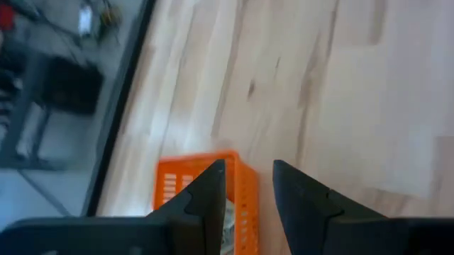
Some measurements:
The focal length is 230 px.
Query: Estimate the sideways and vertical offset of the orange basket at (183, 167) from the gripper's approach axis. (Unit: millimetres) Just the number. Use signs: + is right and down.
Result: [-64, 77]
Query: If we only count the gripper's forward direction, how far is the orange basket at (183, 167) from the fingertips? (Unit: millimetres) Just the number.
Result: 138
